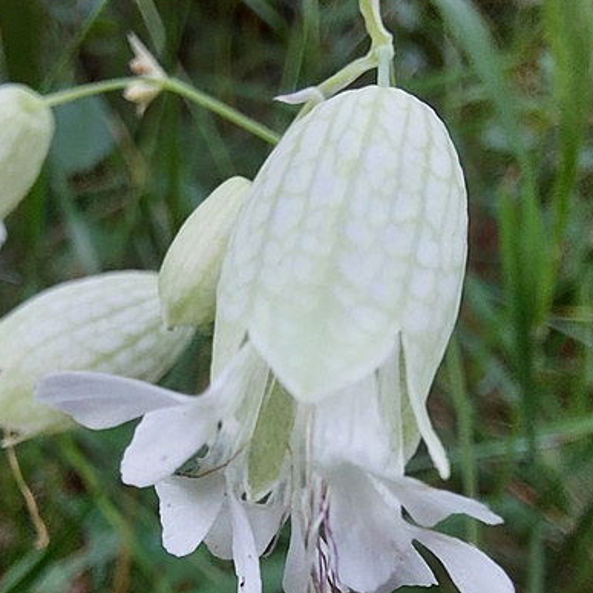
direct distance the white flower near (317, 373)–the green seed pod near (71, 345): 2.7 centimeters
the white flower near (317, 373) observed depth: 6.5 centimeters
